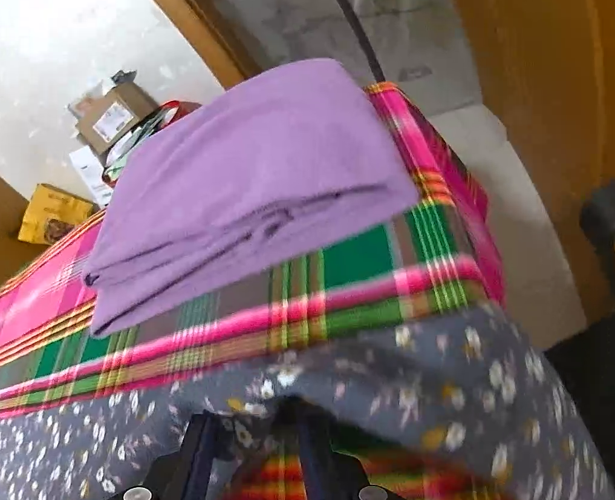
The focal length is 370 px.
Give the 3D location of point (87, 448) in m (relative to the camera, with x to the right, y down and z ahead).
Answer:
(-0.127, 0.111, 0.166)

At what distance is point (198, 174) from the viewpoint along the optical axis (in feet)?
0.74

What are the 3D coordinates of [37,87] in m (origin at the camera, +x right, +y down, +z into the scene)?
(-0.859, -0.611, 0.933)

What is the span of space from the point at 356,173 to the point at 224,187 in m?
0.08

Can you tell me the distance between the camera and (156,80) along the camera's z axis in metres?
1.01

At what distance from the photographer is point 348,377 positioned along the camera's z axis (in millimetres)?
122

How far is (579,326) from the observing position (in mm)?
746

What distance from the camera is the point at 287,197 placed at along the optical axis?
0.612 feet

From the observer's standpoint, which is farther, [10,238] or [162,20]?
[10,238]

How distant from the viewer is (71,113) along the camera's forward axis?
98.9 centimetres

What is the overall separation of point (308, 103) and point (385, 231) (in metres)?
0.10

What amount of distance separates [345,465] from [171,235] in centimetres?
16.6

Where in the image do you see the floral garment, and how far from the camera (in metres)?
(442, 389), 0.115 metres

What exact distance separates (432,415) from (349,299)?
0.07 metres

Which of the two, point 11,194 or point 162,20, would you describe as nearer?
point 162,20

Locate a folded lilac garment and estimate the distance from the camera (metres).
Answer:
(255, 184), 0.201 metres

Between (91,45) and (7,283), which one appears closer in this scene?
(7,283)

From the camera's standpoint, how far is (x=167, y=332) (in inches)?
8.04

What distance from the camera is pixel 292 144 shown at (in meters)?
0.21
